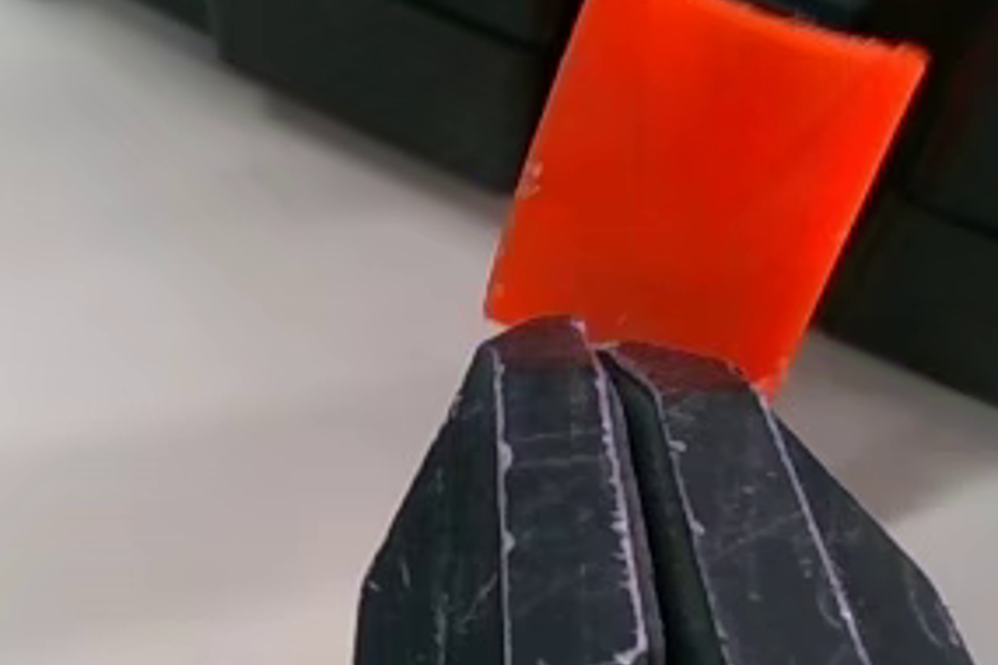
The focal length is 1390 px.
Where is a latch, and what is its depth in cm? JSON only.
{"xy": [709, 169], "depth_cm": 11.2}
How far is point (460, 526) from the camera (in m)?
0.069
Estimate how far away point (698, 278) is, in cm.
11.3
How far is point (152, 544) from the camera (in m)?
0.126
